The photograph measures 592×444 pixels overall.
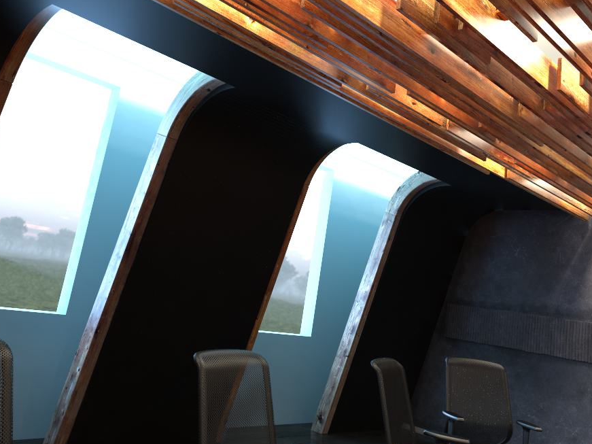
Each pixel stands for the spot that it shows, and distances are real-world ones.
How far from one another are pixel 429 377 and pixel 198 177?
4844mm

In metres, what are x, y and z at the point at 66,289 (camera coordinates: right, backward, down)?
(-2.15, -5.79, 0.62)

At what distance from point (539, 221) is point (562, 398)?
212 cm

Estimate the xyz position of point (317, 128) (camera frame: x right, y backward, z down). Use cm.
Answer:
(20, -543, -86)

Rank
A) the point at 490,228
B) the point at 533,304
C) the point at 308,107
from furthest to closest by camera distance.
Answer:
the point at 490,228 → the point at 533,304 → the point at 308,107

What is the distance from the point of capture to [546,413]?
23.8 feet

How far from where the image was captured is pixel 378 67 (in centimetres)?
350

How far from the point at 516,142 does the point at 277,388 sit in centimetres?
446

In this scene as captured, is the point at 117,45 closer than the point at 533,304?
Yes

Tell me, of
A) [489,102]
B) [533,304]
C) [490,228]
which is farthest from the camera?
[490,228]

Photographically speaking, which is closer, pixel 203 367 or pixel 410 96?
pixel 203 367

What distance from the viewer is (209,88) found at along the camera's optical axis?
4.81 metres

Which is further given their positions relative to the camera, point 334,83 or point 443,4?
point 334,83

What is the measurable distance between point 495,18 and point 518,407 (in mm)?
5860

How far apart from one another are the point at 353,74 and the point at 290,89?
0.90 m

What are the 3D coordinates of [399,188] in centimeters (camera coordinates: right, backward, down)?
(127, -730, -41)

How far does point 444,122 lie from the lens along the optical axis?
4.55 metres

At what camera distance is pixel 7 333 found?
17.5 feet

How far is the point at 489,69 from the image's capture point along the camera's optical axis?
11.0 ft

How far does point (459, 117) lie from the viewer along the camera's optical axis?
13.7ft

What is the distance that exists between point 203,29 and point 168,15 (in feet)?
0.75

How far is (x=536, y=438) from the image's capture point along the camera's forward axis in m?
7.30

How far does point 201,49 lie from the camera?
3.96 metres
